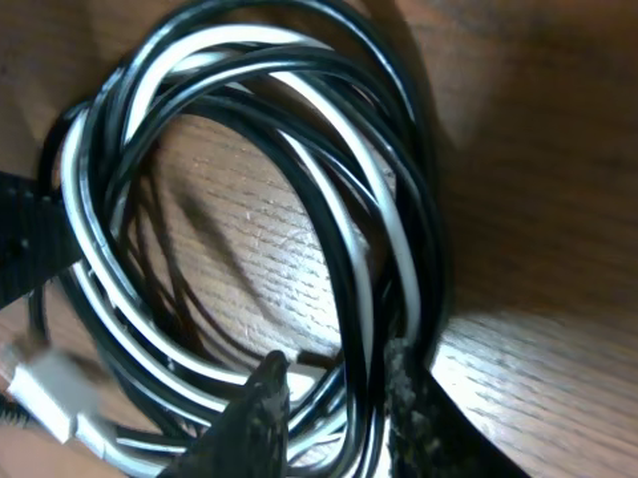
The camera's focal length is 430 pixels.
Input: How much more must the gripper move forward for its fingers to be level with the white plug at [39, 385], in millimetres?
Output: 46 millimetres
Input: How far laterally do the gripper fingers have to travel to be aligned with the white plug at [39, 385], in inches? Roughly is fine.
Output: left 4 inches
